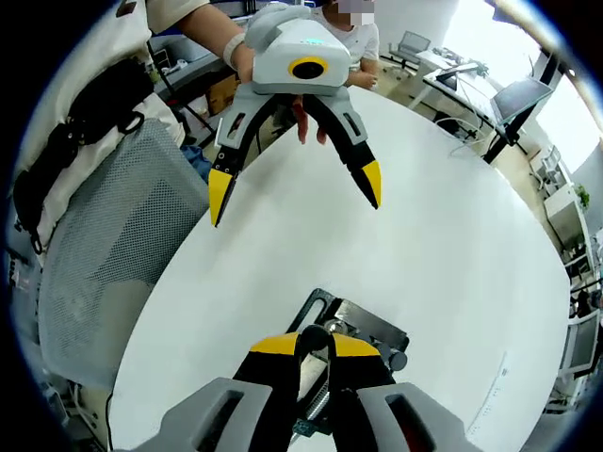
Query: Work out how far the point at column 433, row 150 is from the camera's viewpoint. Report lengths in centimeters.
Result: It's 34.8 centimeters away.
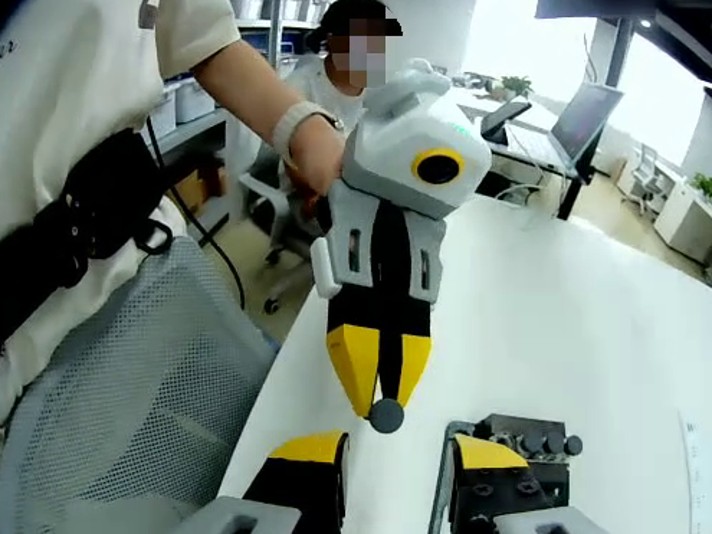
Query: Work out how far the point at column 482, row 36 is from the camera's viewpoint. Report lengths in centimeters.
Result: It's 302.9 centimeters away.
